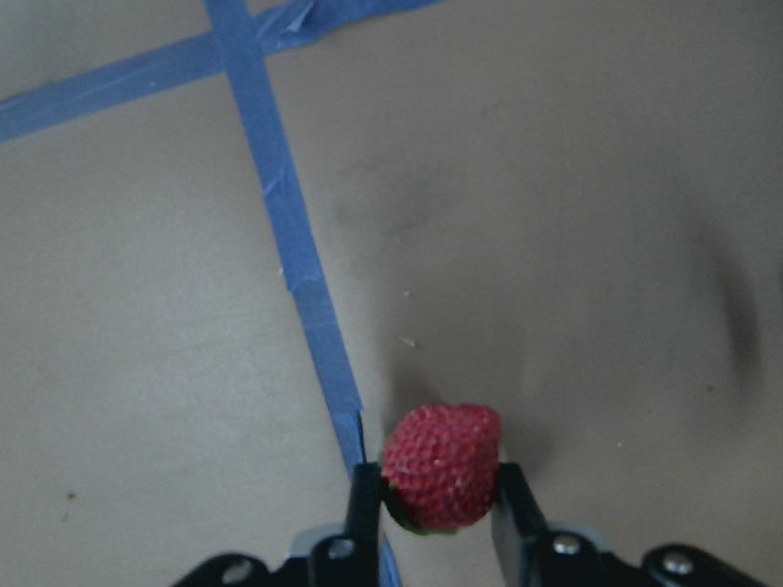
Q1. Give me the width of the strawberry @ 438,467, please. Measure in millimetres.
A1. 30 mm

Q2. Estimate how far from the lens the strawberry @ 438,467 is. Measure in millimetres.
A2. 138 mm

